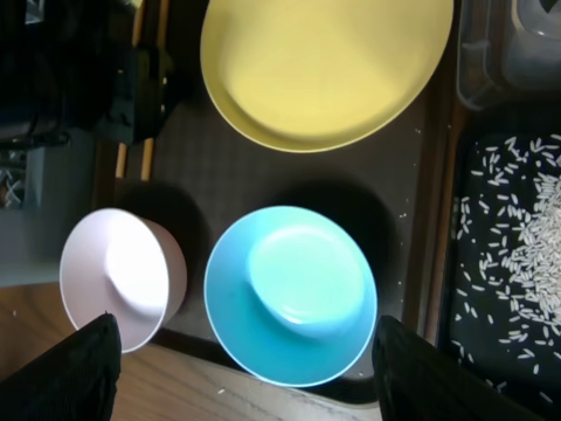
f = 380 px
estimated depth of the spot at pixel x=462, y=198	27 cm.
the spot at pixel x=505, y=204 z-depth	26 cm.
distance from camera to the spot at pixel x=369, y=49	28 cm.
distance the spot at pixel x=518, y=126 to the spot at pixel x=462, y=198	6 cm.
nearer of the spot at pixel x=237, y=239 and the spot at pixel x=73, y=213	The spot at pixel x=237, y=239.
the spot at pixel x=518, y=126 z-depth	26 cm.
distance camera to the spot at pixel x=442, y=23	25 cm.
